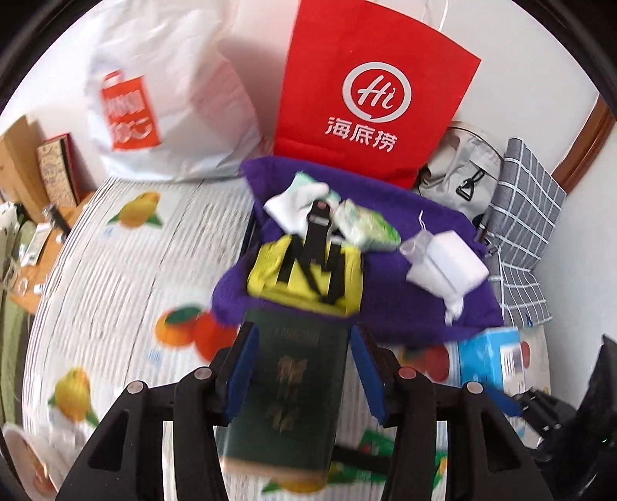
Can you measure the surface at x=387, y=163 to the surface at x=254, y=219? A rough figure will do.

21 centimetres

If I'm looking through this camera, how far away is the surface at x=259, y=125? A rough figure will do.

29 centimetres

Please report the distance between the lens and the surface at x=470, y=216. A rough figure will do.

34 centimetres

